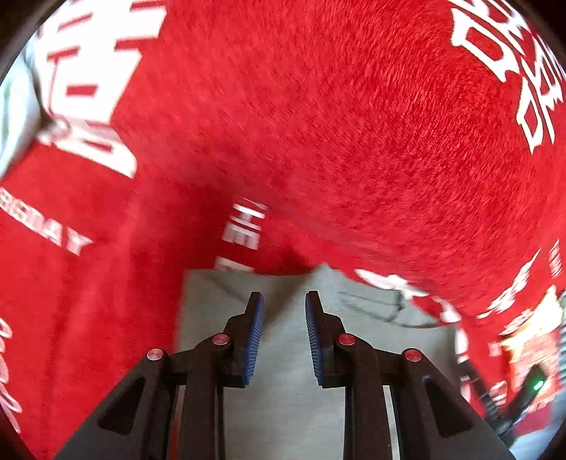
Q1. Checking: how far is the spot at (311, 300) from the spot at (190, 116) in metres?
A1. About 0.168 metres.

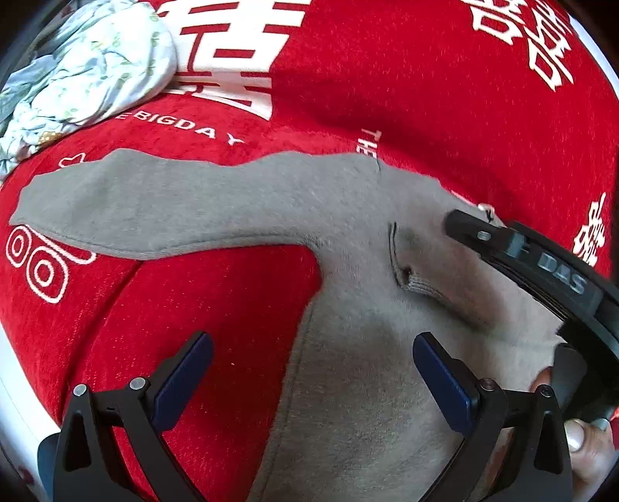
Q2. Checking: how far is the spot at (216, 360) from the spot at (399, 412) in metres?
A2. About 0.120 metres.

